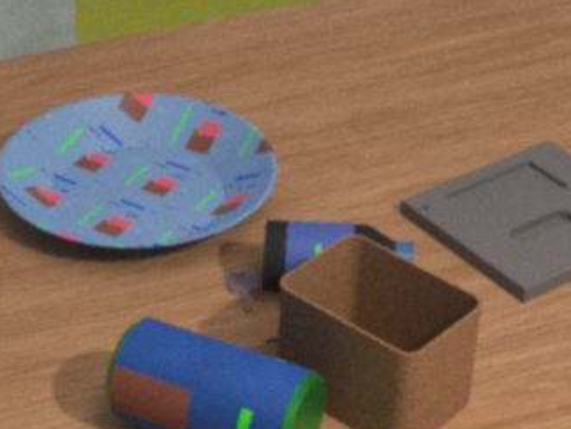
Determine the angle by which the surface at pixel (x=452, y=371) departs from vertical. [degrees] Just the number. 0
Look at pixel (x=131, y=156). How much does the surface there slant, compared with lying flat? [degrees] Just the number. 1
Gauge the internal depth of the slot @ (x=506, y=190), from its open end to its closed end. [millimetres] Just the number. 5
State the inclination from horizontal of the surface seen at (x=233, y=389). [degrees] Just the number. 34
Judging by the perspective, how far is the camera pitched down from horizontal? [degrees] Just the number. 35
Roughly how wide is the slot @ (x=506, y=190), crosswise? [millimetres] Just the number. 42
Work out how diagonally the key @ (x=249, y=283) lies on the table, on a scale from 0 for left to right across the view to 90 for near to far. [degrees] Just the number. 83
